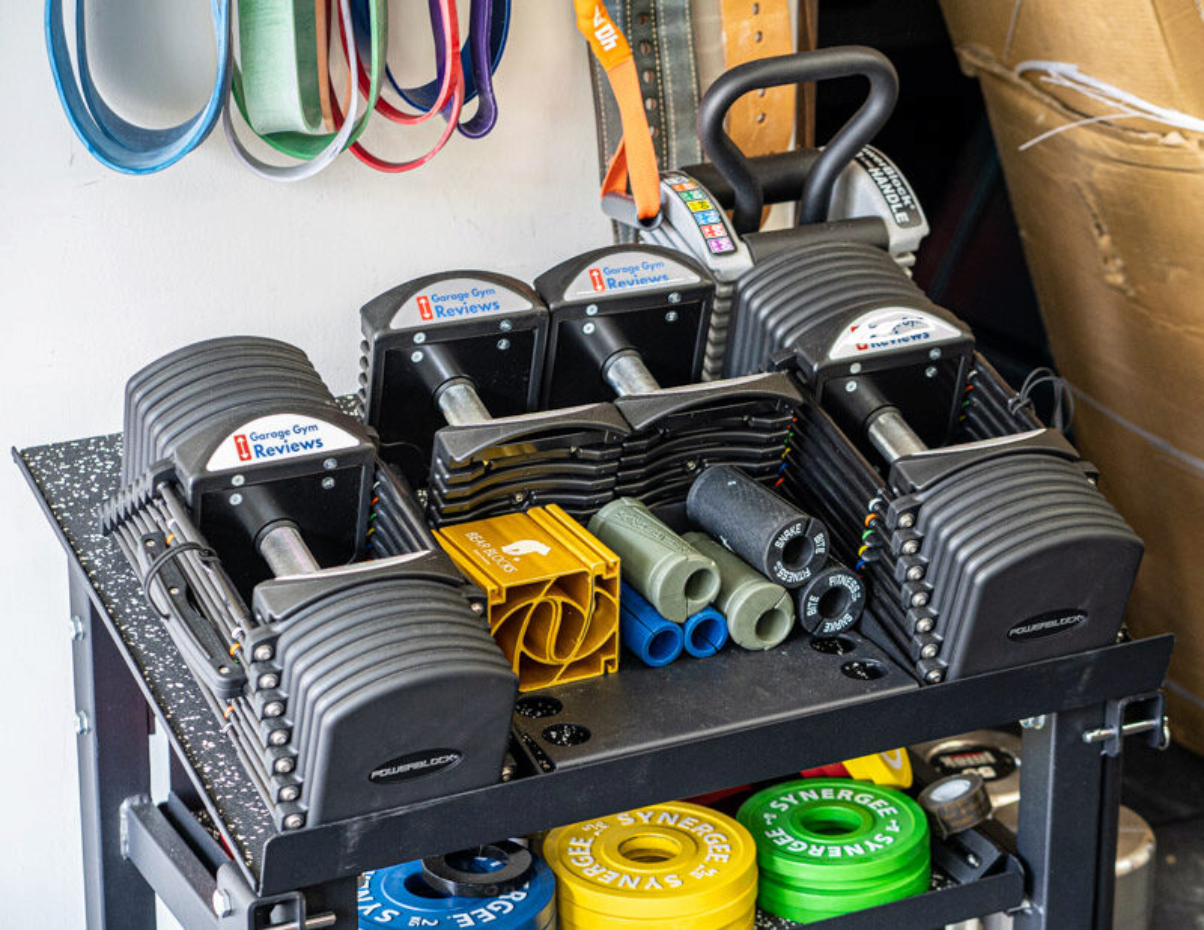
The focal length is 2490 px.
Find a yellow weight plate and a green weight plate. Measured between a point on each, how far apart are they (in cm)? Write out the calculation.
Yellow weight plate: at (652, 861), depth ≈ 210.6 cm
Green weight plate: at (833, 829), depth ≈ 218.2 cm
Difference in the image plane ≈ 16.1 cm
Depth difference = 218.2 - 210.6 = 7.6 cm
Total distance = √(difference in the image plane² + depth difference²) = √(16.1² + 7.6²) = 17.8 cm
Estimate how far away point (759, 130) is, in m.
2.53
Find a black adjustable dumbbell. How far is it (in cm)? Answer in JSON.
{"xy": [304, 583], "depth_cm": 176.7}
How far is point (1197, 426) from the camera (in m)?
2.67
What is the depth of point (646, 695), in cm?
190.8
